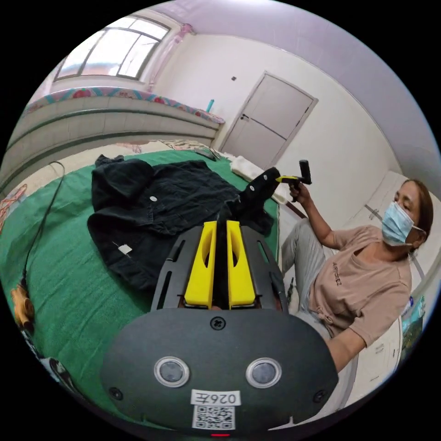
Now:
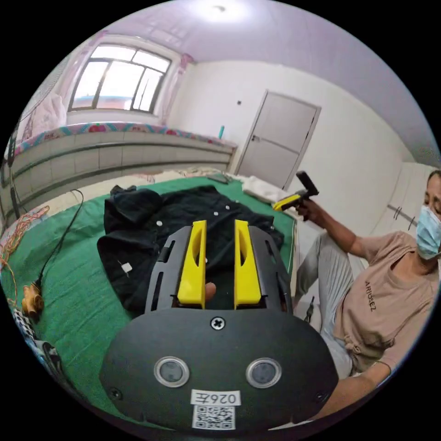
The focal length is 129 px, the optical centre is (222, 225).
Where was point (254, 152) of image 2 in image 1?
[241, 131]
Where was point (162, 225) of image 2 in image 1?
[156, 201]
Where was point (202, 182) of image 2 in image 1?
[192, 156]
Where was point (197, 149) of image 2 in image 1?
[184, 121]
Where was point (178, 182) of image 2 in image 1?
[167, 154]
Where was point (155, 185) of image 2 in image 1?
[143, 156]
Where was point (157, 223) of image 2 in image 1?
[151, 198]
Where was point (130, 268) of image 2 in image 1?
[129, 249]
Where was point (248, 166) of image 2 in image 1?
[233, 143]
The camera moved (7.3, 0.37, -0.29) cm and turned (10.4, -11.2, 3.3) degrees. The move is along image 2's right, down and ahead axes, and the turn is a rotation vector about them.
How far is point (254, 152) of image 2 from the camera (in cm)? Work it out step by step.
In image 1: (241, 131)
Lens distortion: too large to triangulate
Depth by eye ≈ 244.3 cm
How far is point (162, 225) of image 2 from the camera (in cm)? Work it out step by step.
In image 1: (156, 201)
Lens distortion: too large to triangulate
Depth by eye ≈ 41.3 cm
